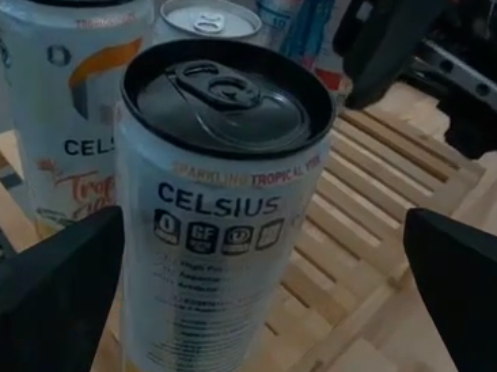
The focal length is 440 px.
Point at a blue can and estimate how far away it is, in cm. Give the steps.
Position in the image: (295, 0)
Opposite edges: (256, 1), (329, 20)
Apparent size = sqrt((329 - 256)**2 + (20 - 1)**2) = 75 px
True size ~ 4.8 cm
Depth = focal length * true size / apparent size = 440 * 4.8 / 75 = 28.2 cm
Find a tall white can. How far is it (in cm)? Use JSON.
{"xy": [75, 10], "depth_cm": 13.8}
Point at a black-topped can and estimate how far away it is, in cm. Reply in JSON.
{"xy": [226, 110], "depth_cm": 10.4}
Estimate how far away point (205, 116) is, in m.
0.102
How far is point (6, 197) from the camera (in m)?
0.266
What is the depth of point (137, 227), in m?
0.110
